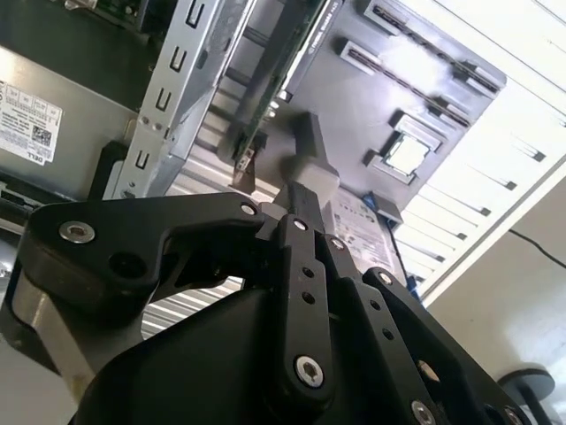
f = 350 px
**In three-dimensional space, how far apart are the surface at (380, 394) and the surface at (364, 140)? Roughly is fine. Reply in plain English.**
Approximately 313 mm.

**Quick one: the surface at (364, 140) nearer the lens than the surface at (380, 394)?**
no

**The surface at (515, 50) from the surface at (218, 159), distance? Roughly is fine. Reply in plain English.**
About 302 mm.

